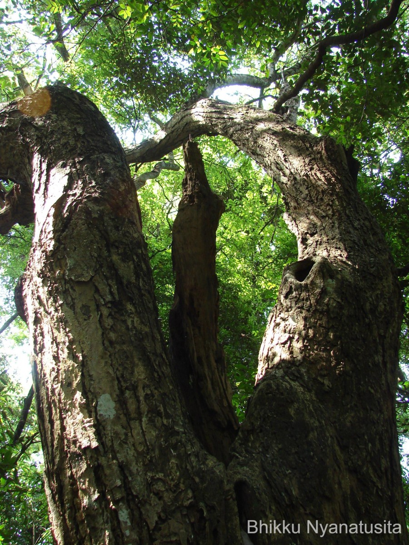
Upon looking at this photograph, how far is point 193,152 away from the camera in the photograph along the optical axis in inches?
96.3

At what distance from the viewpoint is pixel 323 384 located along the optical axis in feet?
5.62

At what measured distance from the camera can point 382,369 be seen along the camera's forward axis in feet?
5.91

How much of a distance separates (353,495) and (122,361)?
1.10 metres

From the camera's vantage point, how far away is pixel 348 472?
4.98 feet

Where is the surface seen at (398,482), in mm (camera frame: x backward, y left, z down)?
(-1623, -875, 946)

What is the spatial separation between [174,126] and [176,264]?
2.99 m

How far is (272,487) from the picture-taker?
1483 mm

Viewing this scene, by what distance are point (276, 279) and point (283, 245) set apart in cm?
96

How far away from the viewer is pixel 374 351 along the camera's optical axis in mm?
1813

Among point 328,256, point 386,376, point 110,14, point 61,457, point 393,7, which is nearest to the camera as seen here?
point 61,457

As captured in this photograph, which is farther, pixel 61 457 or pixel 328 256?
pixel 328 256

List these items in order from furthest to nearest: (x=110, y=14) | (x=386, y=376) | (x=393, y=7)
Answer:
1. (x=110, y=14)
2. (x=393, y=7)
3. (x=386, y=376)

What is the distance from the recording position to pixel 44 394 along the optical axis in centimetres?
151

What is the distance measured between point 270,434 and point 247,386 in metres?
2.28

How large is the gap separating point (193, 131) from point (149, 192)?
806cm

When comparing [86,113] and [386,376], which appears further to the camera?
[86,113]

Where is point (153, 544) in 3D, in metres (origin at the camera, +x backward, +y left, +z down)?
(-1.18, 0.17, 0.89)

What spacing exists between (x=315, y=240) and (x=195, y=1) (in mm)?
3252

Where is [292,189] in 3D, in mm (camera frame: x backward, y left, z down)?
(-2648, -646, -613)

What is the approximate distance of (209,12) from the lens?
3822 mm

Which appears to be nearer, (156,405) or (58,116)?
(156,405)

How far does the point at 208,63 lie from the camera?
172 inches
